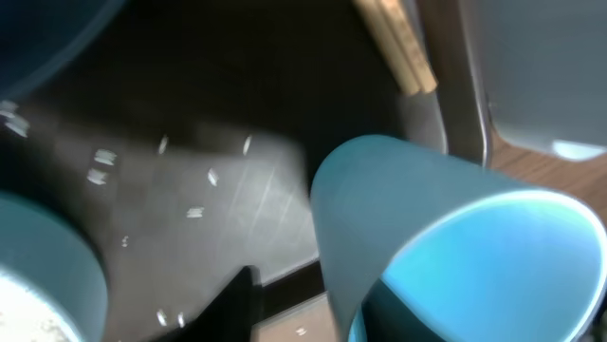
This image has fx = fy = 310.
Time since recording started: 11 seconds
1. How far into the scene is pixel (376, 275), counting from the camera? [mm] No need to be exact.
The depth is 66 millimetres.
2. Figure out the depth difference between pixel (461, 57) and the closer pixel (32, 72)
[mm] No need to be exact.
Close to 21 millimetres.
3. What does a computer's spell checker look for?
Misspelled words
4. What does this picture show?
A close view from above of blue-grey rounded containers and a pair of pale wooden sticks around a dark tray-like surface scattered with small white bits.
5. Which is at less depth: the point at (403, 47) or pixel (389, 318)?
Pixel (389, 318) is in front.
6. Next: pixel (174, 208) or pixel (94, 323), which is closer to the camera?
That's pixel (94, 323).
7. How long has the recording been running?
It has been running for 11 seconds.
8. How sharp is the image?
Rather blurry
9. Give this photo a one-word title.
Tableware
